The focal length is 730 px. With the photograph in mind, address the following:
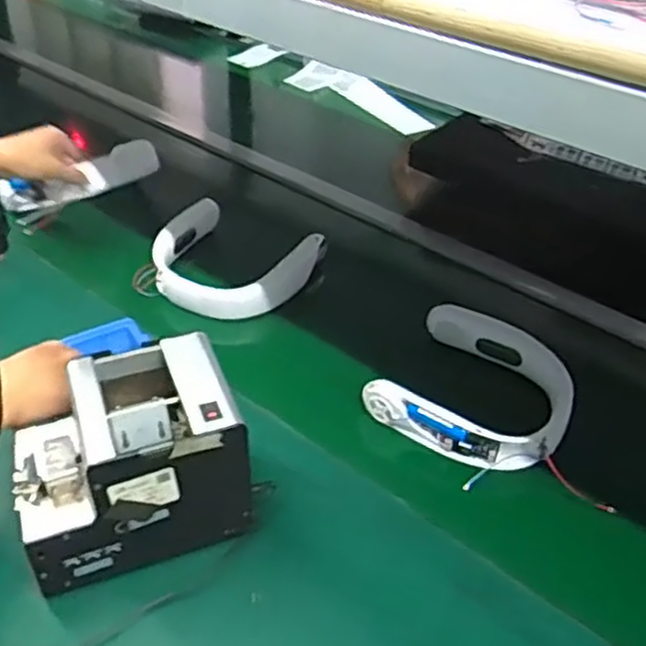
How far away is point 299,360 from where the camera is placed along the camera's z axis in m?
0.942

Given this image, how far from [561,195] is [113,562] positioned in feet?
3.557

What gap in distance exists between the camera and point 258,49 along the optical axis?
189.5 cm

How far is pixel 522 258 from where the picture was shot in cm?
145.8

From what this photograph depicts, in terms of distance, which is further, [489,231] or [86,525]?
[489,231]

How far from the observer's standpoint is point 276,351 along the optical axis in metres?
0.956

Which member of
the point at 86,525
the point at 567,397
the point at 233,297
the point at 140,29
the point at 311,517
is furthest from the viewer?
the point at 140,29

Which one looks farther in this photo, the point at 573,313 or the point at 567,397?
the point at 573,313

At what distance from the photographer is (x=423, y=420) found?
0.785 meters

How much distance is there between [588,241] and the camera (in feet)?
4.471

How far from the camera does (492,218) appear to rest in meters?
1.494

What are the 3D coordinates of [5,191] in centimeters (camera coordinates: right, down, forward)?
(-48.4, -20.1, 112.3)

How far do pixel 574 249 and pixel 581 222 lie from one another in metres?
0.055

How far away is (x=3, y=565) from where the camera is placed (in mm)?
655

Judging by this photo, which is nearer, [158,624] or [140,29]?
[158,624]

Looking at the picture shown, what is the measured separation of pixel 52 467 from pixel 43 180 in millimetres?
552

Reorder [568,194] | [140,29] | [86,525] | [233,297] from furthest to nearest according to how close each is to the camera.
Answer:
[140,29] > [568,194] > [233,297] > [86,525]

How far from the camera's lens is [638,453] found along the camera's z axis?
1.157 meters

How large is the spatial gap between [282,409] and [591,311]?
62.6 cm

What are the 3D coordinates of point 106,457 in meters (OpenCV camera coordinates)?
(-0.166, 0.103, 0.564)

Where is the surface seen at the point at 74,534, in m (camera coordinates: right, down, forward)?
(-0.201, 0.170, 0.597)

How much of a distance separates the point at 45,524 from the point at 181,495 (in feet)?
0.353

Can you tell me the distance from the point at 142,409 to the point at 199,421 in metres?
0.062
